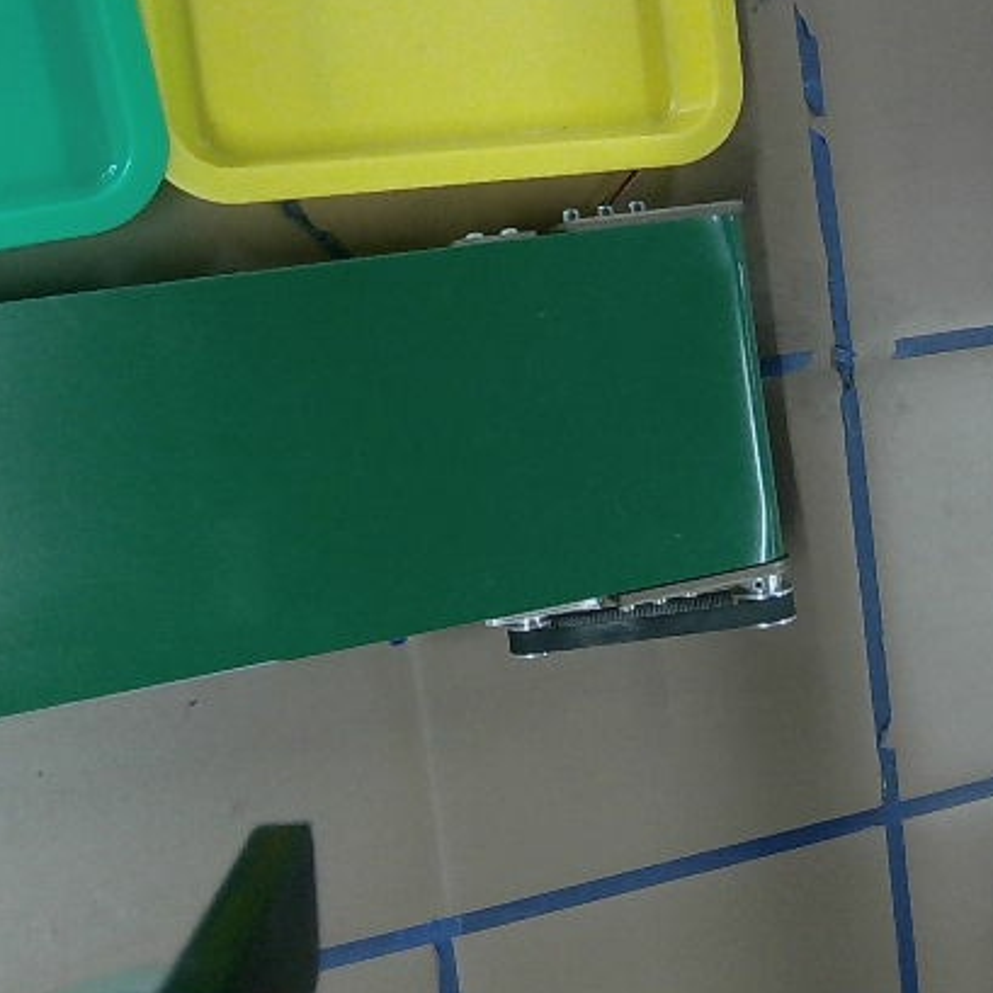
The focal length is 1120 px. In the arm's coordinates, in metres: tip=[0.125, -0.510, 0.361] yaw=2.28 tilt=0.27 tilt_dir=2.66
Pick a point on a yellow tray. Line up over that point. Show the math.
Yellow tray: at (377, 23)
Where the gripper would land: (416, 592)
Gap right in the image ≈ -0.008 m
Gap up in the image ≈ 0.245 m
Image right, in the arm's axes = (cos(yaw), sin(yaw)) = (cos(2.28), sin(2.28)) = (-0.651, 0.759)
Image up, in the arm's axes = (-sin(yaw), cos(yaw)) = (-0.759, -0.651)
Move = gap right × image right + gap up × image up = -0.008 × (-0.651, 0.759) + 0.245 × (-0.759, -0.651) = (-0.181, -0.166) m
New position = tip + move = (0.125, -0.510) + (-0.181, -0.166) = (-0.056, -0.676) m
Length of the move = √((-0.181)² + (-0.166)²) = 0.246 m
Already lined up (within 0.02 m)? 0.246 ≥ 0.02, so no
